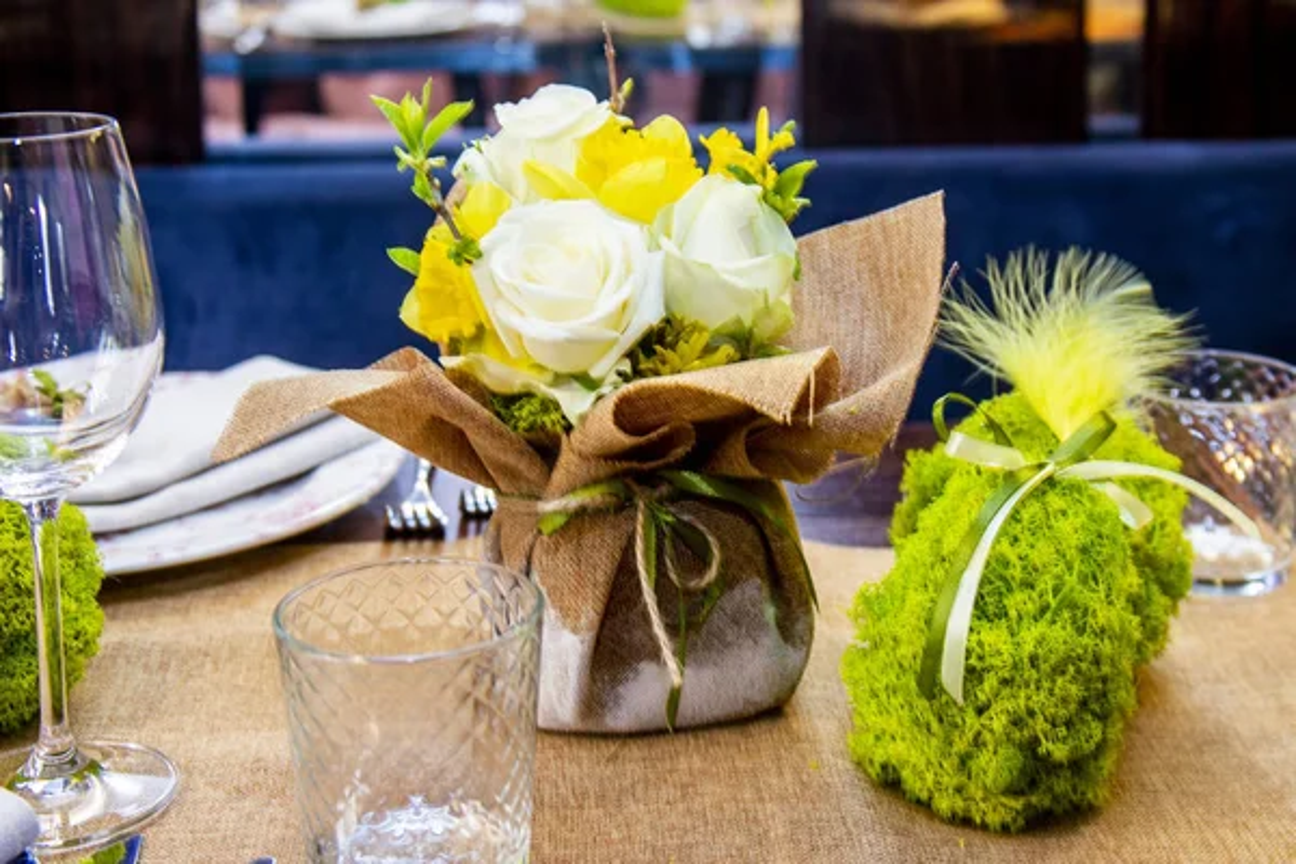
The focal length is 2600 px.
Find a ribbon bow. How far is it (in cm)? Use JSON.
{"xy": [1001, 510], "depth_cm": 100.7}
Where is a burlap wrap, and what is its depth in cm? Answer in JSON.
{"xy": [655, 435], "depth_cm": 100.9}
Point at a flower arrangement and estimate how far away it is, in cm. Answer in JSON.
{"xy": [638, 387], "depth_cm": 98.3}
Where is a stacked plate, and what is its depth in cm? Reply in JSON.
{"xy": [227, 495], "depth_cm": 130.7}
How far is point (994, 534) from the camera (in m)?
0.998
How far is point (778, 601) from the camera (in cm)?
106.8
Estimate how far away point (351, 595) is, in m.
0.955
